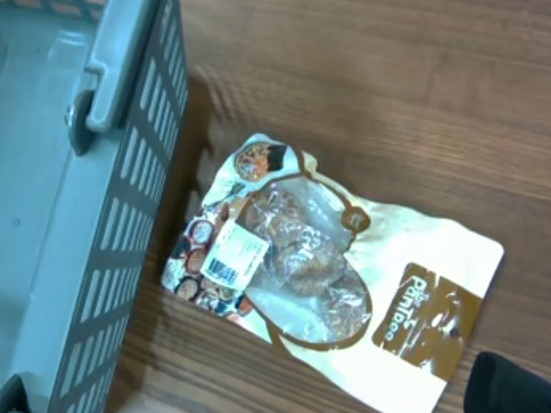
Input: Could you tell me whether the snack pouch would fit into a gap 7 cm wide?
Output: nope
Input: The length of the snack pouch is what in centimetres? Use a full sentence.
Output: The true length of the snack pouch, not its pixel size, is 22.8 cm.
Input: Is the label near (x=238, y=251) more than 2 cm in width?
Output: yep
